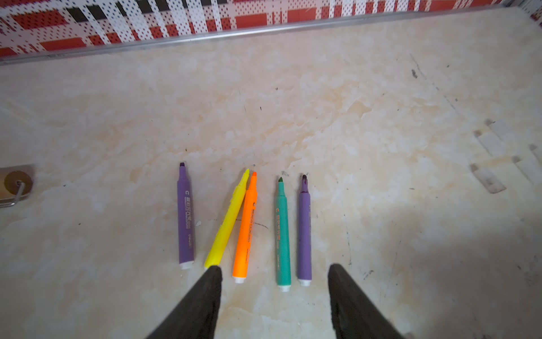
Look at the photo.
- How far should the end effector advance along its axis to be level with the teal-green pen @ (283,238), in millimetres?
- Roughly 103 millimetres.
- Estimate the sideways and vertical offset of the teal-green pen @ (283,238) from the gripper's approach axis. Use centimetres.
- To line the gripper up with the teal-green pen @ (283,238) in its own frame, it should move 1.1 centimetres right and 8.3 centimetres down.
